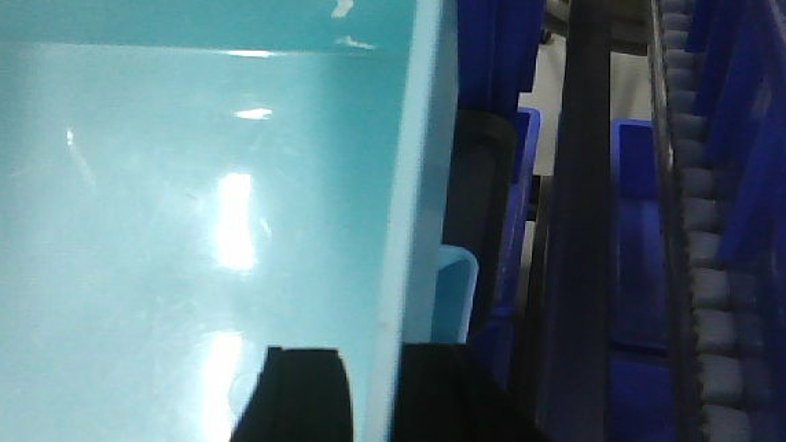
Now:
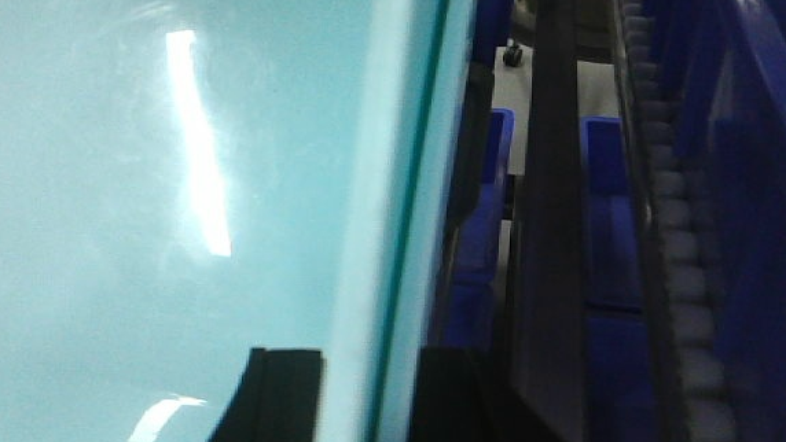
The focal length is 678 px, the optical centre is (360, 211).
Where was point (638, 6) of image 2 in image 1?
[681, 6]
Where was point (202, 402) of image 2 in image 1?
out of view
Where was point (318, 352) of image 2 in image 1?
on the gripper
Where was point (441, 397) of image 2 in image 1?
on the gripper
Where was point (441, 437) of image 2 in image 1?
on the gripper
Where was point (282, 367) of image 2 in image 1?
on the gripper
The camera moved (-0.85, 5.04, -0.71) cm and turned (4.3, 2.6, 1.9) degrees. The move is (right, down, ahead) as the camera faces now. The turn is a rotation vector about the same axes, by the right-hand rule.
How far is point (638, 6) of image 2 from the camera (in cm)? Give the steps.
Match in image 1: (681, 6)
Lens distortion: small
With the camera's turn undone = (681, 6) rotated by (-4.3, -2.6, -1.9) degrees = (632, 54)
Disparity in y = 54 - 6 = 48 px
Pixels from centre = 54 - 211 = -157 px
Depth = (focal length * move down - pixels from centre * move ahead) / disparity = (678 * 5.04 - (-157) * (-0.71)) / 48 = (3417.12 - 111.47) / 48 = 3305.65 / 48 = 68.9 cm
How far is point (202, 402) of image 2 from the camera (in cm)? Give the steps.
Match in image 1: out of view, so can't triangulate
Depth by eye ~ 19.4 cm
